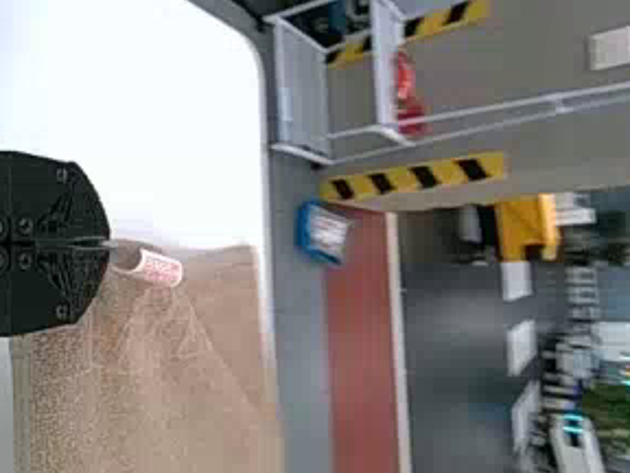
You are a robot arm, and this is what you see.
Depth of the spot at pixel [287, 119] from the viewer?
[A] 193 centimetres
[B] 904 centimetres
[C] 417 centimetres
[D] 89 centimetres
[A]
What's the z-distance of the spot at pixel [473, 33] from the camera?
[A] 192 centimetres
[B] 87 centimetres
[A]
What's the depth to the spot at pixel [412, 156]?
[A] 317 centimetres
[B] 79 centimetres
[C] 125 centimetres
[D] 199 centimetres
[D]
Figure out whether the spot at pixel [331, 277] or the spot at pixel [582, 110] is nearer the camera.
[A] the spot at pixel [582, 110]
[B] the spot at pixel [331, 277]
[A]
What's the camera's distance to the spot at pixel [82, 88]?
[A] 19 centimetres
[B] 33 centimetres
[B]
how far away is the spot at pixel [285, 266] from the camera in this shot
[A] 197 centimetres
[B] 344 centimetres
[A]
